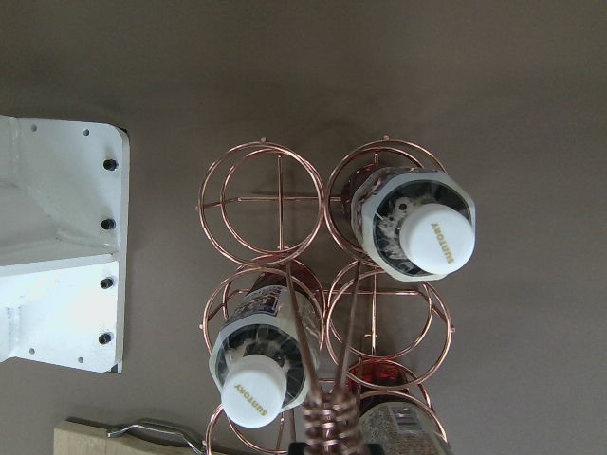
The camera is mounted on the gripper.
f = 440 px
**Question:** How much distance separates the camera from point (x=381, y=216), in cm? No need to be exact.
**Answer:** 25

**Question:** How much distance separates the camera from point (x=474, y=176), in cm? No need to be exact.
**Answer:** 39

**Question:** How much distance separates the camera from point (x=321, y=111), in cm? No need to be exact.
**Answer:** 41

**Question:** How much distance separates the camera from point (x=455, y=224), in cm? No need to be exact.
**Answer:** 22

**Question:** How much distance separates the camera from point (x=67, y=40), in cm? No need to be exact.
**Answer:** 44

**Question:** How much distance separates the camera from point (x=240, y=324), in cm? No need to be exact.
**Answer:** 28

